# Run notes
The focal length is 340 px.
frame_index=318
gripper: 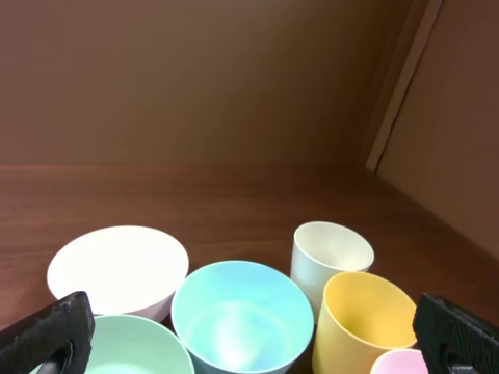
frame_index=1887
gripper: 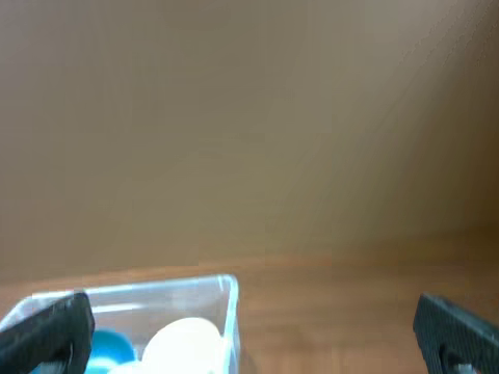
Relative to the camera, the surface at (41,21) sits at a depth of 0.61 meters.
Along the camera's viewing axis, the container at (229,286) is 0.55 meters out.
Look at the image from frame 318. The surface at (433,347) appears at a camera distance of 0.08 meters.
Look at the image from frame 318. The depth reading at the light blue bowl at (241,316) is 0.33 meters.
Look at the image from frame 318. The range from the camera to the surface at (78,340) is 0.09 meters.
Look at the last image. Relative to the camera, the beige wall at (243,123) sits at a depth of 0.68 meters.
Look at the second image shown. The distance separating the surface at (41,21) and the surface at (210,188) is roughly 0.44 meters.
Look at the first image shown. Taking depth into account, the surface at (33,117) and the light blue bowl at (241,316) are 0.45 meters apart.
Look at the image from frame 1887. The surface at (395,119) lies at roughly 0.67 meters from the camera.
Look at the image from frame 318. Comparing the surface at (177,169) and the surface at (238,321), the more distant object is the surface at (177,169).
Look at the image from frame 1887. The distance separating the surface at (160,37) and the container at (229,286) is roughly 0.46 meters.
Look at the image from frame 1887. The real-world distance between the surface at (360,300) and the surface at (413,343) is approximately 0.12 meters.
